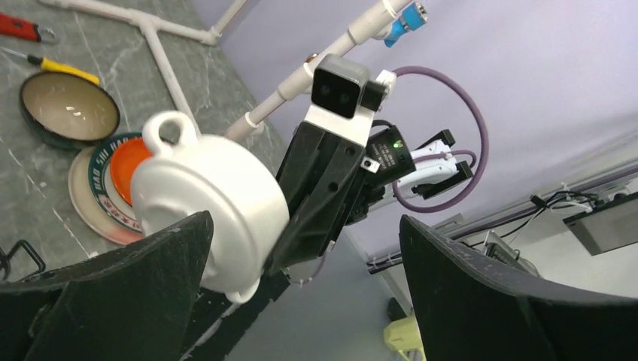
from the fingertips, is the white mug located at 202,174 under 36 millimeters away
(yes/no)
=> no
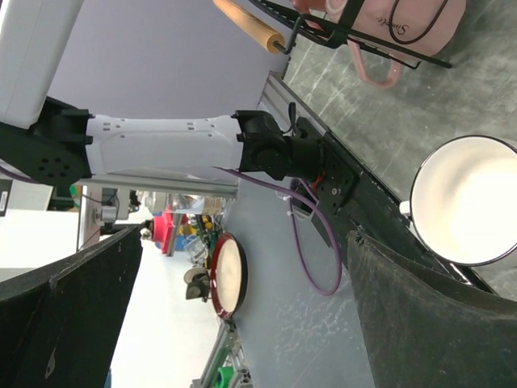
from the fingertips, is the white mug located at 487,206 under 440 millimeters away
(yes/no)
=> yes
